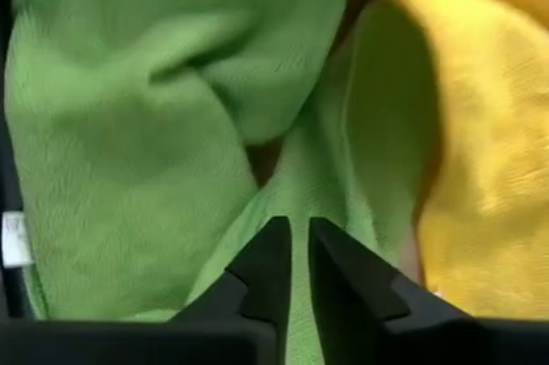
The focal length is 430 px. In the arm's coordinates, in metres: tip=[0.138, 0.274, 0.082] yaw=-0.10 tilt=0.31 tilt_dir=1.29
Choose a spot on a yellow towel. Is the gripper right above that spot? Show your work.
Yellow towel: at (543, 3)
Where the gripper would land: (282, 207)
Gap right in the image ≈ 0.108 m
Gap up in the image ≈ 0.082 m
Image right, in the arm's axes = (cos(yaw), sin(yaw)) = (cos(-0.10), sin(-0.10)) = (0.995, -0.100)
Image up, in the arm's axes = (-sin(yaw), cos(yaw)) = (0.100, 0.995)
Move = gap right · image right + gap up · image up = 0.108 · (0.995, -0.100) + 0.082 · (0.100, 0.995) = (0.116, 0.071) m
Target = tip + move = (0.138, 0.274) + (0.116, 0.071) = (0.254, 0.345) m
Length of the move = √(0.116² + 0.071²) = 0.136 m
Lined up (within 0.02 m)? 0.136 ≥ 0.02, so no
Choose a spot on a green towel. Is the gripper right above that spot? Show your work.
Green towel: at (177, 16)
Where the gripper would land: (282, 207)
Gap right in the image ≈ -0.040 m
Gap up in the image ≈ 0.074 m
Image right, in the arm's axes = (cos(yaw), sin(yaw)) = (cos(-0.10), sin(-0.10)) = (0.995, -0.100)
Image up, in the arm's axes = (-sin(yaw), cos(yaw)) = (0.100, 0.995)
Move = gap right · image right + gap up · image up = -0.040 · (0.995, -0.100) + 0.074 · (0.100, 0.995) = (-0.032, 0.078) m
Target = tip + move = (0.138, 0.274) + (-0.032, 0.078) = (0.106, 0.352) m
Length of the move = √((-0.032)² + 0.078²) = 0.084 m
Lined up (within 0.02 m)? 0.084 ≥ 0.02, so no
